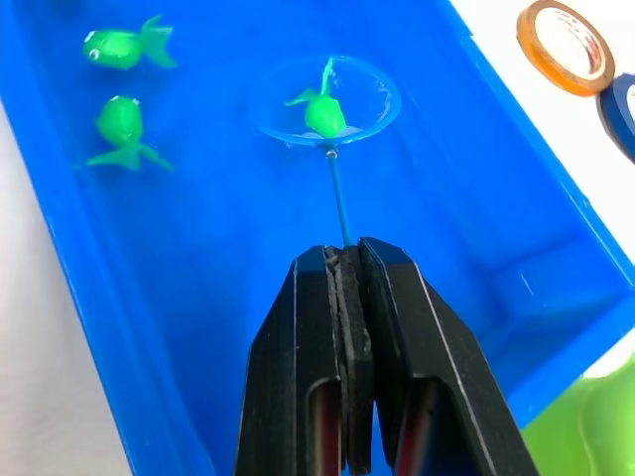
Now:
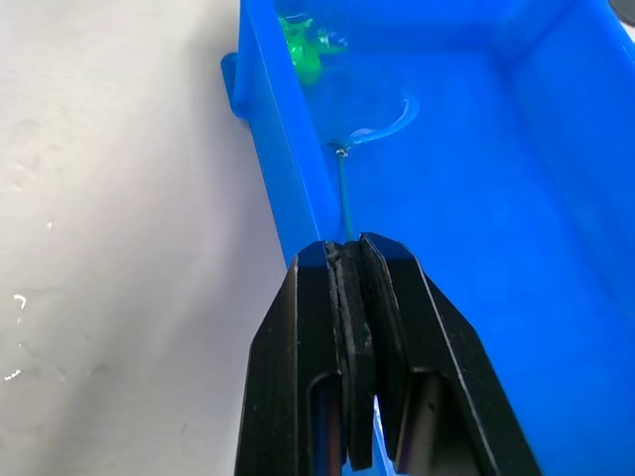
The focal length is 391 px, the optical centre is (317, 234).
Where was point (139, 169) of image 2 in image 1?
out of view
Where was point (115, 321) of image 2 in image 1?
out of view
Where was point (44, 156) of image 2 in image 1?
out of view
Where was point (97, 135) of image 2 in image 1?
out of view
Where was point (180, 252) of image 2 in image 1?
out of view
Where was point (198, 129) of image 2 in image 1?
out of view
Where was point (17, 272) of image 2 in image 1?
out of view
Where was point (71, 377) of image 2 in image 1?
out of view
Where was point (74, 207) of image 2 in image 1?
out of view
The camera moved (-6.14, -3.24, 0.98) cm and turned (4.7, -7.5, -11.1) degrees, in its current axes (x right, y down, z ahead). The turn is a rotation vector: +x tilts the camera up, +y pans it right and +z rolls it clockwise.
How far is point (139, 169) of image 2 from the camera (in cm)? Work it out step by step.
Same point in image 1: out of view, so can't triangulate
Depth ≈ 19.4 cm
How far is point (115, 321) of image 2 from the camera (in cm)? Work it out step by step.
Same point in image 1: out of view, so can't triangulate
Depth ≈ 16.5 cm
